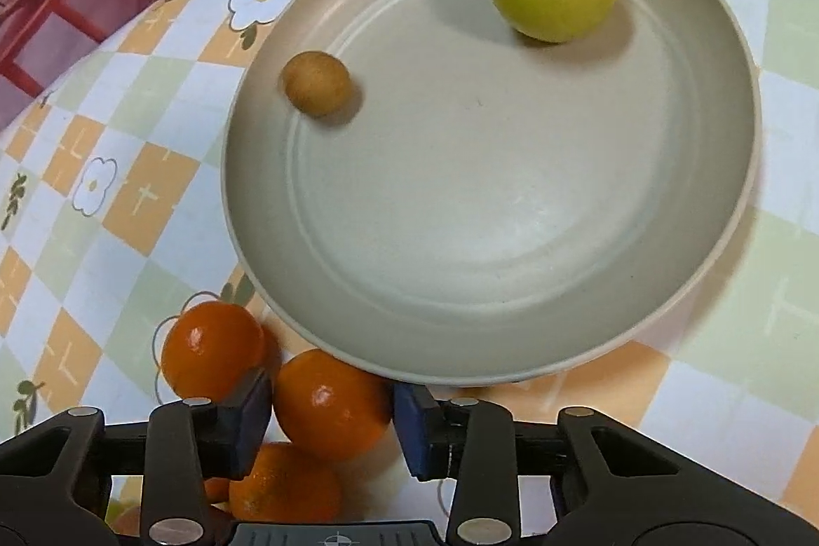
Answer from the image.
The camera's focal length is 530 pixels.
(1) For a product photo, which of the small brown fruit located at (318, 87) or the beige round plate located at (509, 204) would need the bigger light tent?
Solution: the beige round plate
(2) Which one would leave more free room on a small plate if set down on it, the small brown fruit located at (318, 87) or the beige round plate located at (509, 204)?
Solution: the small brown fruit
